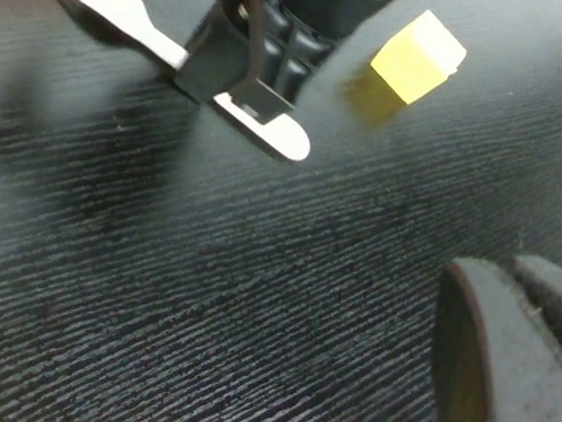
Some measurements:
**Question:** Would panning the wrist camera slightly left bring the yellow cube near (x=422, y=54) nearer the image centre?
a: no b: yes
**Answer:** a: no

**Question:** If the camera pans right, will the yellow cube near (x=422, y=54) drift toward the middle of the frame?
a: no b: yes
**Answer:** b: yes

